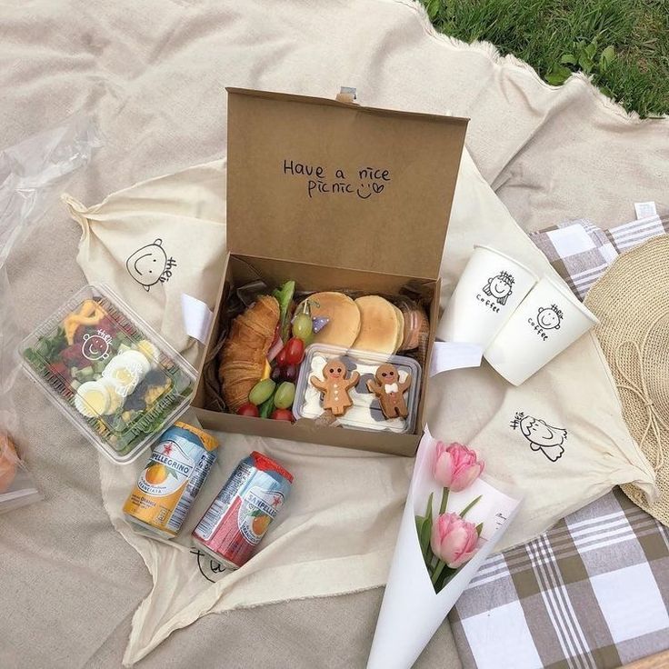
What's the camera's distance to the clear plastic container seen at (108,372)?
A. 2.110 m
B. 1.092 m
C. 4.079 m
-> B. 1.092 m
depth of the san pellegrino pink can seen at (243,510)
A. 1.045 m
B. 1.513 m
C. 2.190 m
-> A. 1.045 m
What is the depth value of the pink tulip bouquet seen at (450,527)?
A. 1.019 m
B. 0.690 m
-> A. 1.019 m
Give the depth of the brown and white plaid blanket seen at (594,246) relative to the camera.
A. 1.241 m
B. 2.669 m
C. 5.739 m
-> A. 1.241 m
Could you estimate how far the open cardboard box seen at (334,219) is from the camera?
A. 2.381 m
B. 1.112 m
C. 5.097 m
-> B. 1.112 m
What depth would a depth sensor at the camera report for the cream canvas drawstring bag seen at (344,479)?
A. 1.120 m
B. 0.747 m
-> A. 1.120 m
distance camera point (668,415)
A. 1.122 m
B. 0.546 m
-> A. 1.122 m
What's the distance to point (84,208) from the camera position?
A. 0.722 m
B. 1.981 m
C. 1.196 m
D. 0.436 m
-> C. 1.196 m
